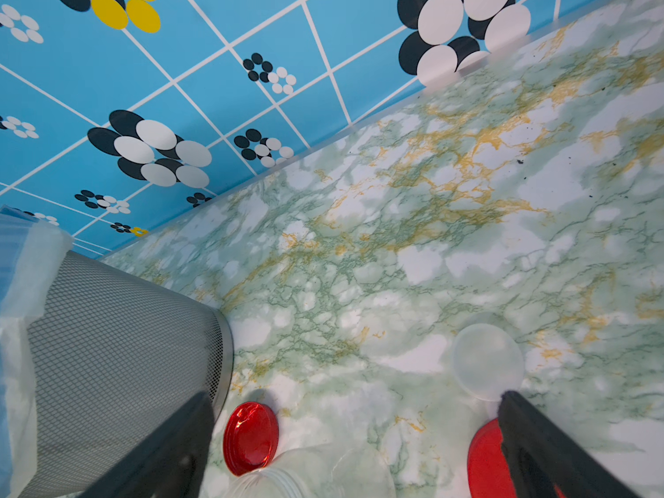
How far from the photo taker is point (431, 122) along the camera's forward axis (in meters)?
0.37

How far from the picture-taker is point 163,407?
30.4cm

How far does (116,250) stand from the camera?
676 millimetres

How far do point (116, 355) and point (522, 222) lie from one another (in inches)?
14.93

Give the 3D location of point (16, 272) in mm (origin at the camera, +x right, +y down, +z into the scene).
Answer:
(-185, 12, 185)

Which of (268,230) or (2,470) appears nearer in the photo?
(2,470)

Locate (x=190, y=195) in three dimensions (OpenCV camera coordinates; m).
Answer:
(-0.277, -0.100, 0.598)

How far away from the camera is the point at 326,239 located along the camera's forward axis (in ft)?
1.25

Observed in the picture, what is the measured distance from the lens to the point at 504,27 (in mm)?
353

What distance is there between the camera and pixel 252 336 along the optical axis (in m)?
0.38

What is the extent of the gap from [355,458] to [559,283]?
0.23 meters

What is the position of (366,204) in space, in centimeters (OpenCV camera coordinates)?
(4.6, -5.3, 37.0)

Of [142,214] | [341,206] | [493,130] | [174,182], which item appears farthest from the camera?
[142,214]

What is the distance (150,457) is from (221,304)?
0.37 metres

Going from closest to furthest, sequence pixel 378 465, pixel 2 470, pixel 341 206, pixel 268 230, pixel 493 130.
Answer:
pixel 2 470 → pixel 378 465 → pixel 493 130 → pixel 341 206 → pixel 268 230

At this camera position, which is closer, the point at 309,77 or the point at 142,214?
the point at 309,77

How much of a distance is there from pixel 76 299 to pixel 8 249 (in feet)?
0.21

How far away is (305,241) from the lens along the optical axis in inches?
15.65

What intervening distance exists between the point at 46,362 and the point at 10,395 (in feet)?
0.15

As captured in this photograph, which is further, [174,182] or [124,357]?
[174,182]

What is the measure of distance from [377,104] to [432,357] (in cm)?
34.4

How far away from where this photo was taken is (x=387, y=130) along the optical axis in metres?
0.40

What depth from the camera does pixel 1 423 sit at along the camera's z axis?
182 millimetres
